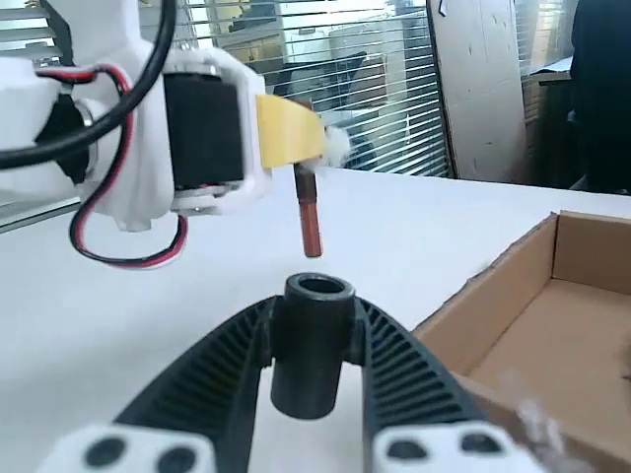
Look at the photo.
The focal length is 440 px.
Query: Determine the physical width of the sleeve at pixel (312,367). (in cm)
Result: 2.1 cm, roughly.
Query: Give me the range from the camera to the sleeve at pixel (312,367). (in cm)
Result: Close to 11.4 cm.
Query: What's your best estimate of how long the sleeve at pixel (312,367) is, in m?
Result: Approximately 0.039 m.
